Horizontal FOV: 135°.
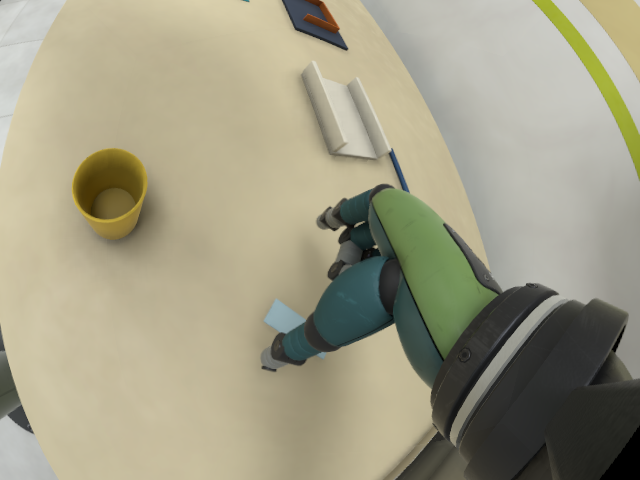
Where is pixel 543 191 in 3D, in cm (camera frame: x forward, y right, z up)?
(58.2, 63.9, 13.9)

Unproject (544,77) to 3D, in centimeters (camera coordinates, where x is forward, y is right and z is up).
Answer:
(49.4, 65.4, 47.3)

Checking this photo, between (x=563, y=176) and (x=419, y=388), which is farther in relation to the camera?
(x=563, y=176)

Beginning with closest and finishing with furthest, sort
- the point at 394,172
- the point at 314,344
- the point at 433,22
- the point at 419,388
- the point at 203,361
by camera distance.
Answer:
the point at 314,344 → the point at 203,361 → the point at 419,388 → the point at 394,172 → the point at 433,22

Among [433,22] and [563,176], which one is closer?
[563,176]

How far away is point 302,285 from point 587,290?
82.2cm

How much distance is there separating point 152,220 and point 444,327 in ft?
0.70

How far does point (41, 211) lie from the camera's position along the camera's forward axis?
0.13 metres

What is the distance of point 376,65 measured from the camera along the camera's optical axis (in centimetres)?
55.8

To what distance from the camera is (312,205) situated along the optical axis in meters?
0.30

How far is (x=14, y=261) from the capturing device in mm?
107

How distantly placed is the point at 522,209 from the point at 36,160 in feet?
3.21

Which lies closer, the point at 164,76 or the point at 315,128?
the point at 164,76

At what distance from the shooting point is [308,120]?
0.34m

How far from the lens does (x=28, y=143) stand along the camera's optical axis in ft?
0.41

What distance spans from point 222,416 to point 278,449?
0.06m

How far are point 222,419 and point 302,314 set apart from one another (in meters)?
0.12

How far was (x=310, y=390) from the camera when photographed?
232mm

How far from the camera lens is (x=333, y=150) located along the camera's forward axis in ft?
1.09

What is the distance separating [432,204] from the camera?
1.606 ft

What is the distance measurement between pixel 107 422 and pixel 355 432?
0.797ft

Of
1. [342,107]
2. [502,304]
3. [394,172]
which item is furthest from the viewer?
[394,172]

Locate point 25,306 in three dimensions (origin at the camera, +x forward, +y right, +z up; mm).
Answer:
(107, -211, -48)
